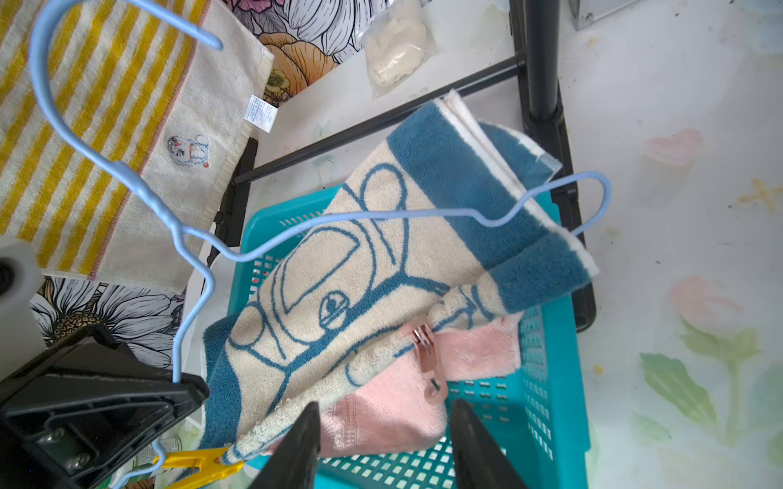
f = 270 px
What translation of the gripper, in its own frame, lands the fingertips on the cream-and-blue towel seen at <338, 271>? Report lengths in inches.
Left 1.8 inches, down 1.7 inches, forward 6.6 inches.
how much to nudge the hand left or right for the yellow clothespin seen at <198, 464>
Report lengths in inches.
Left 5.3 inches.
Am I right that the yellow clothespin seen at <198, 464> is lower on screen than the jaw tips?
Yes.
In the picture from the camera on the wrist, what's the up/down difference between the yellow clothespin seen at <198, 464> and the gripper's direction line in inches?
Down 4.9 inches.
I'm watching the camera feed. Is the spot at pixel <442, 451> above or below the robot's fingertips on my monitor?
Below.
